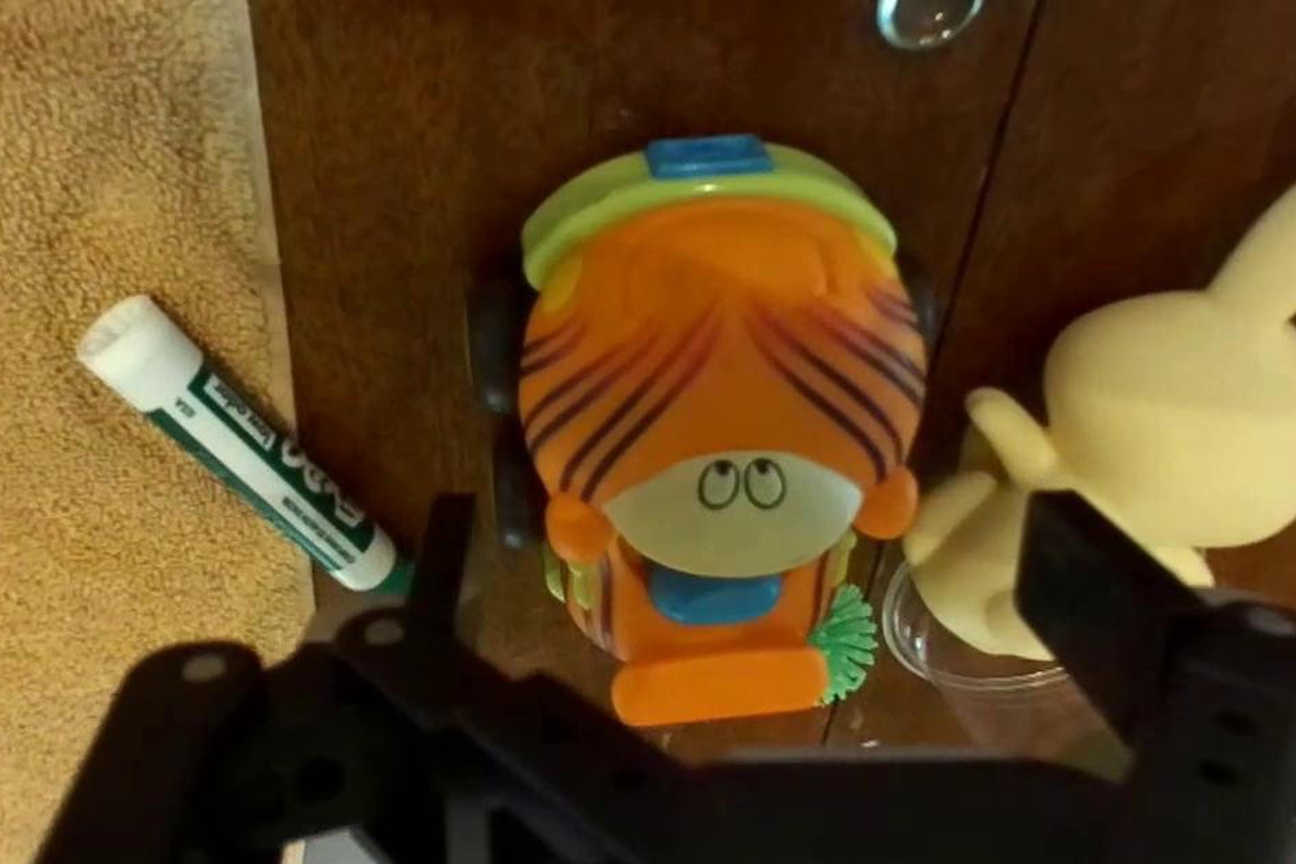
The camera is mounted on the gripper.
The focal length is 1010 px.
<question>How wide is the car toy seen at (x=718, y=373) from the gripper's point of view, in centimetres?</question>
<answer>7.1 cm</answer>
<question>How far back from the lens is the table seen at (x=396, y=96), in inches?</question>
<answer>7.5 in</answer>
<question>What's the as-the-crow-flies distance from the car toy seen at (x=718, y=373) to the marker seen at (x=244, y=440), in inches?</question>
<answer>4.4 in</answer>
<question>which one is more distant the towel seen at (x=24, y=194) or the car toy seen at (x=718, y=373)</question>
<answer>the towel</answer>
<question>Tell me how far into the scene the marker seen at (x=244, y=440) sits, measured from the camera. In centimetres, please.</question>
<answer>22.2 cm</answer>
